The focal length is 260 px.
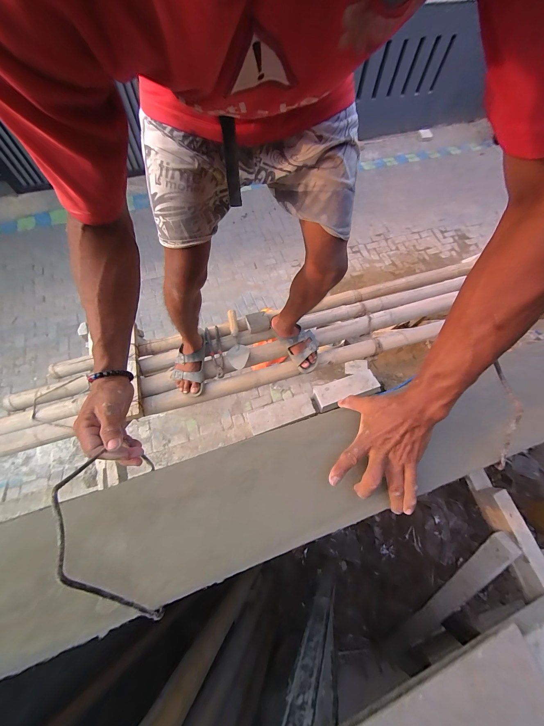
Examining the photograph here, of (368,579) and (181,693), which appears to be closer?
(181,693)

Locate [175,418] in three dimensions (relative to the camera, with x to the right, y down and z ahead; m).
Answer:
(-0.845, 0.484, 2.227)

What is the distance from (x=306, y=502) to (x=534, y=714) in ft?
2.21

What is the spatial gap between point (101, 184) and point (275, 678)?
1773 mm

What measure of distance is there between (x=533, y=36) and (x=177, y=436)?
233.2cm

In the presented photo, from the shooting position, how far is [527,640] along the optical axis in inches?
20.88

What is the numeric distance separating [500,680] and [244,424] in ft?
6.03

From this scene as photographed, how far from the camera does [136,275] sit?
1.316 feet

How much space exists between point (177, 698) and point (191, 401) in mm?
721

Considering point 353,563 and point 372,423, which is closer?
point 372,423

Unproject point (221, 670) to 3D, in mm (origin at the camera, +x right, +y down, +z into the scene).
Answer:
(-165, 992, 826)

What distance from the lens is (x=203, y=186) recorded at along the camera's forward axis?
471 mm

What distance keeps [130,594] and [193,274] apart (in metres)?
0.52

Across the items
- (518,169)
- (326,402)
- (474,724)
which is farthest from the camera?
(326,402)

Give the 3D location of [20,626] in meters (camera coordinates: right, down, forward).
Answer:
(-0.283, 0.295, 0.287)

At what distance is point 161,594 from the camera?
0.30 meters

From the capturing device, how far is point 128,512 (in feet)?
1.09

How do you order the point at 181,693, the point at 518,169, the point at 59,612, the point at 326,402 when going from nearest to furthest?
the point at 518,169 → the point at 59,612 → the point at 181,693 → the point at 326,402

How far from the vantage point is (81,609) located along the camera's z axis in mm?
290

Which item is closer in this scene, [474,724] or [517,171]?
[517,171]

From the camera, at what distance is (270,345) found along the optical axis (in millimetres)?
981

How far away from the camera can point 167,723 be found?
22.19 inches

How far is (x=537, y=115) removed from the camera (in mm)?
169
